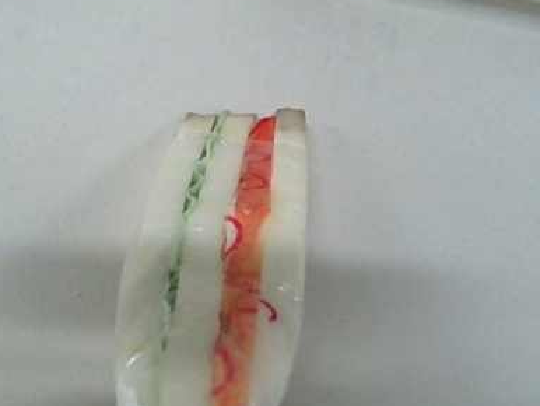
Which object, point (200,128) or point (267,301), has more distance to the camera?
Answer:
Point (200,128).
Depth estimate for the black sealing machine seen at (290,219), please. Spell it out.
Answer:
Not in view.
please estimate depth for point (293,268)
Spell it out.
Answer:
One hundred forty millimetres.
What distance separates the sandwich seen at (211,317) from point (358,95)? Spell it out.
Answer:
One hundred twenty-five millimetres.
